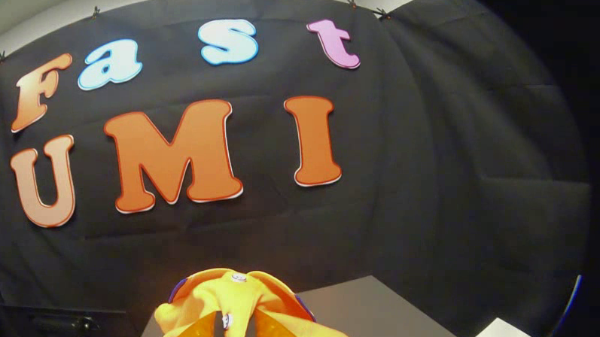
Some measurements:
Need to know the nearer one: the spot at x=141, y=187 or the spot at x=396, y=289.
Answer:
spot at x=141, y=187
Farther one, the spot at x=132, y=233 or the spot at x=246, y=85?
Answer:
spot at x=246, y=85
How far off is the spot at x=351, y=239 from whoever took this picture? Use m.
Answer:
0.771
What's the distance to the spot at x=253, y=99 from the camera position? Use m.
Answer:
0.704
